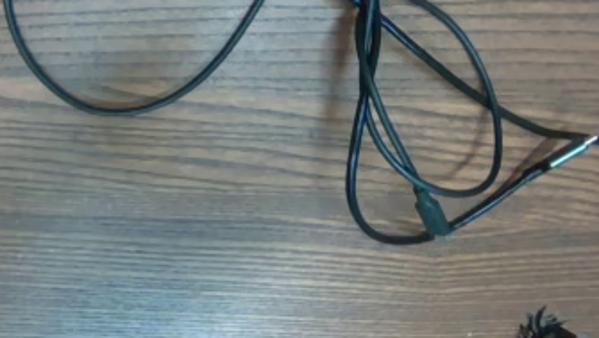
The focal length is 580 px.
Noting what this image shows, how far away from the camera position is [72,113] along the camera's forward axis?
29.7cm

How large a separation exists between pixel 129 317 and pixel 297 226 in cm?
10.9

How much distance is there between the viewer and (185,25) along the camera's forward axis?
0.299 meters

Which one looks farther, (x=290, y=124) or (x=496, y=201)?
(x=496, y=201)

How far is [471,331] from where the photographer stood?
1.223ft

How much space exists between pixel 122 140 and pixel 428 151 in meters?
0.172

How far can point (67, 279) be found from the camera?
31.6 centimetres

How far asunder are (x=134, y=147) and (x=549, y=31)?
242 millimetres

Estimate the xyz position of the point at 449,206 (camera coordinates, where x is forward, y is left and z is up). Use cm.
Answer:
(35.1, -8.7, -2.2)

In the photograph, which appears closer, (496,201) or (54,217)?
(54,217)

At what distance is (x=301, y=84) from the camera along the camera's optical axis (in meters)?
0.318

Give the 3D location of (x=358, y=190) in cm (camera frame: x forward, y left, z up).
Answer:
(33.8, -3.3, -1.2)

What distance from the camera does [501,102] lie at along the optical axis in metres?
0.343

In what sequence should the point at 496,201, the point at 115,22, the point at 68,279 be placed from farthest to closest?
1. the point at 496,201
2. the point at 68,279
3. the point at 115,22

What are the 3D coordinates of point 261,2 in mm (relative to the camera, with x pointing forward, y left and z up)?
(304, 20, 88)

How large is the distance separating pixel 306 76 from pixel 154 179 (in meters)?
0.100

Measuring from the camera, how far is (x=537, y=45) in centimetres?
34.0

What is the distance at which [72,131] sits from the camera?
29.9cm

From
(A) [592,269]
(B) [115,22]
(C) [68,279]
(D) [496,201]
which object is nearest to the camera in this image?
(B) [115,22]

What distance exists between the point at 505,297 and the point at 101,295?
24.3 centimetres

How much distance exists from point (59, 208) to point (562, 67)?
11.60 inches

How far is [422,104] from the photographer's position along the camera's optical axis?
0.334 m
